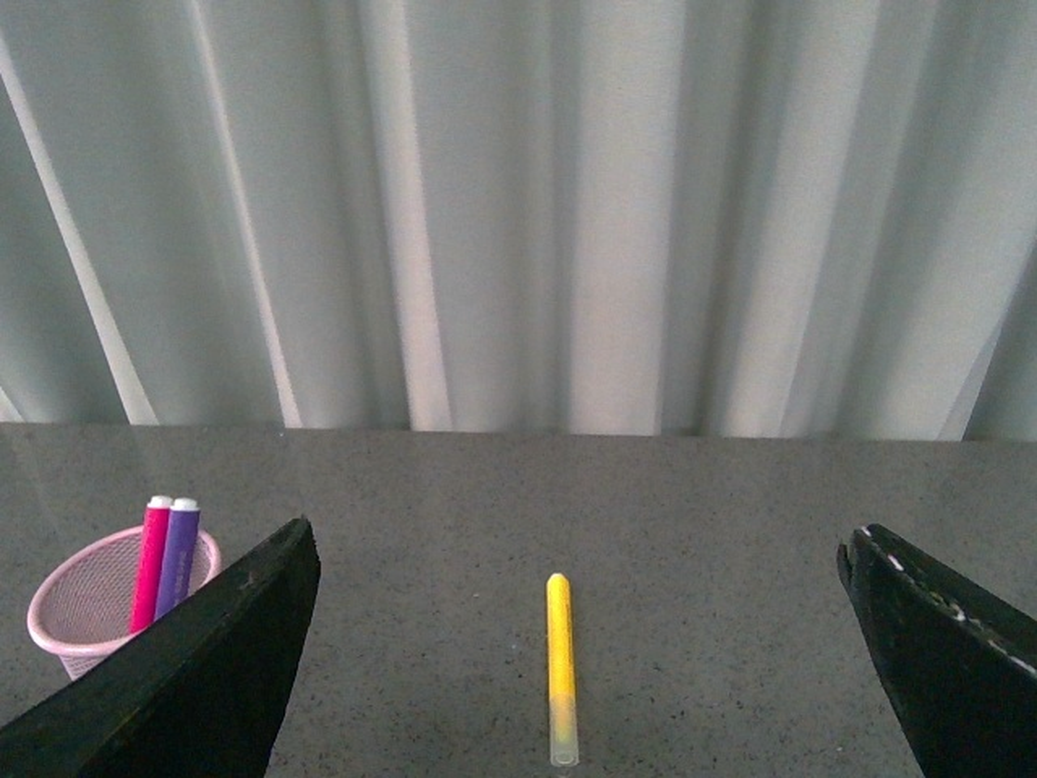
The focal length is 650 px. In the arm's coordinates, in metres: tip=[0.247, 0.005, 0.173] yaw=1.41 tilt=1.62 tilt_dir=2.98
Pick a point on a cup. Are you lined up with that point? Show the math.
Cup: at (107, 608)
Where the gripper would land if lowered straight down: below the image
Gap right in the image ~ -0.250 m
Gap up in the image ~ 0.191 m
Image right, in the arm's axes = (cos(yaw), sin(yaw)) = (cos(1.41), sin(1.41)) = (0.160, 0.987)
Image up, in the arm's axes = (-sin(yaw), cos(yaw)) = (-0.987, 0.160)
Move = gap right * image right + gap up * image up = -0.250 * (0.160, 0.987) + 0.191 * (-0.987, 0.160) = (-0.229, -0.216) m
Goal = tip + move = (0.247, 0.005) + (-0.229, -0.216) = (0.018, -0.211) m
Distance to move = sqrt((-0.229)**2 + (-0.216)**2) = 0.315 m
Lined up (within 0.02 m)? 0.315 >= 0.02, so no
